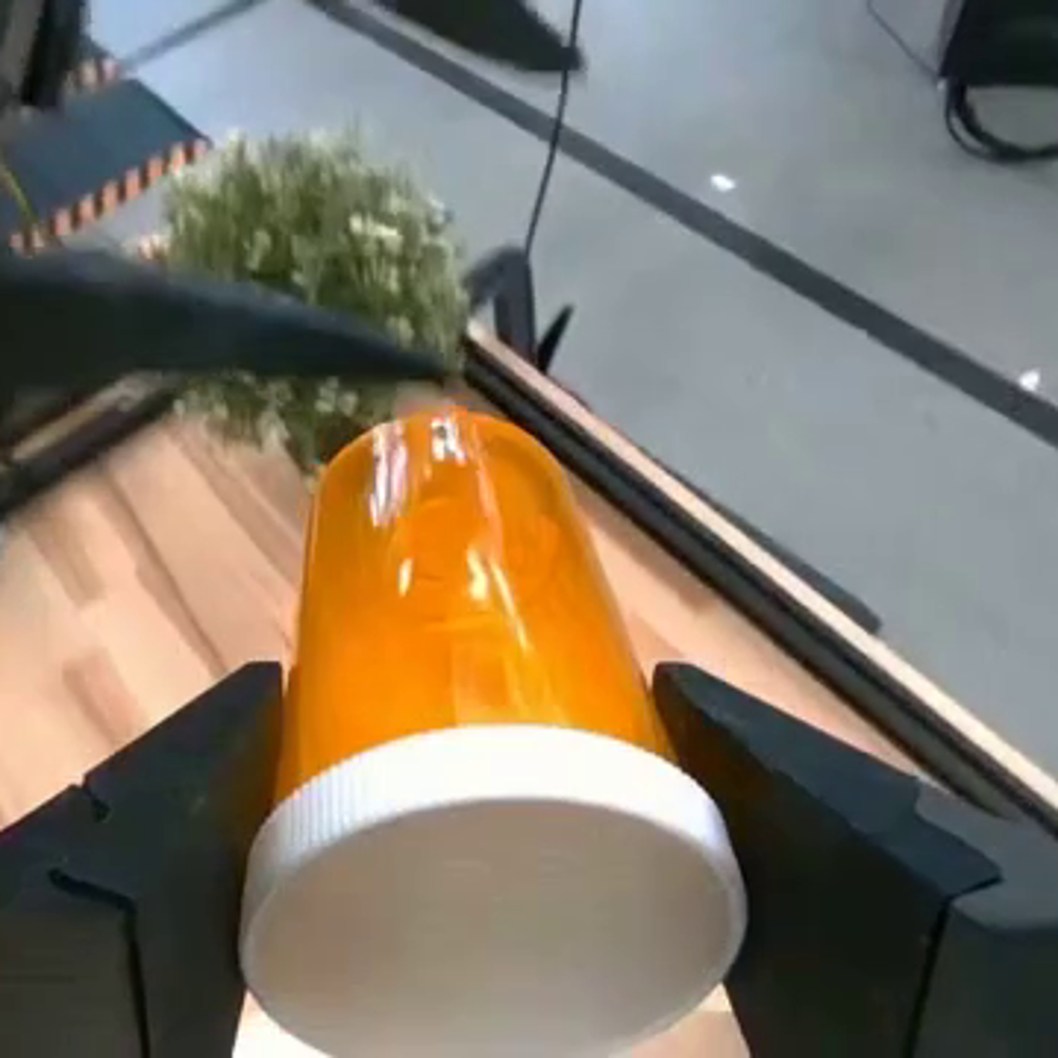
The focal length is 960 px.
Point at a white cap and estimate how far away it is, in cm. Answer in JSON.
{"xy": [498, 912], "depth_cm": 8.3}
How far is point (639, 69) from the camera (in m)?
2.246
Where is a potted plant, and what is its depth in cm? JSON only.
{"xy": [310, 221], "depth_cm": 46.3}
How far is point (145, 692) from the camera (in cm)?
56.0
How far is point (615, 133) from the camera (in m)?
2.130
